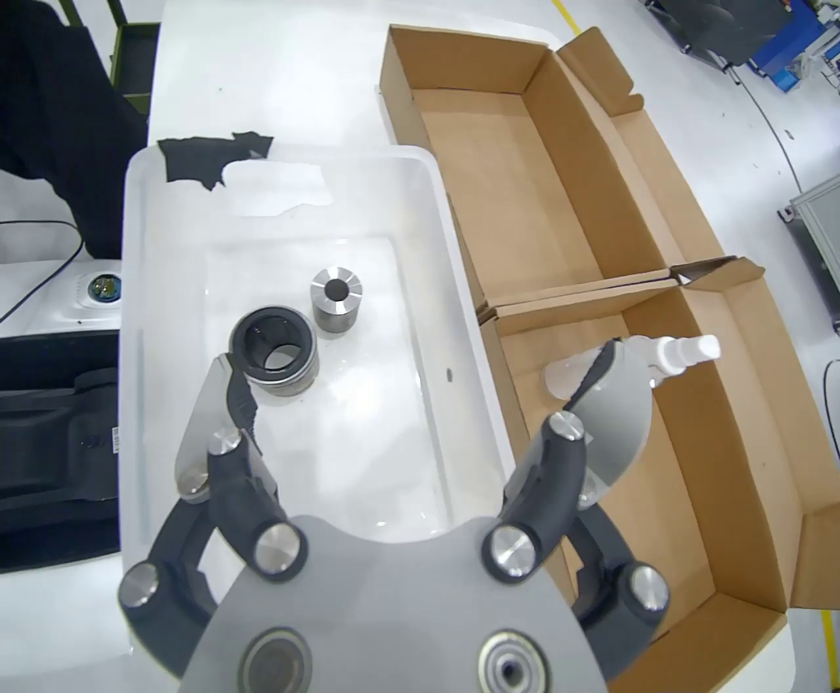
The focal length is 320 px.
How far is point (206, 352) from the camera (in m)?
0.248
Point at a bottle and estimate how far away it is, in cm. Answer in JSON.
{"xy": [666, 357], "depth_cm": 19.2}
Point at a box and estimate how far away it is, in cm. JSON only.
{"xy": [587, 239], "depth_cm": 36.4}
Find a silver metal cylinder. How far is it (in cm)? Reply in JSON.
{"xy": [333, 289], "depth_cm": 23.3}
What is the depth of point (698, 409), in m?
0.284
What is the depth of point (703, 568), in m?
0.281
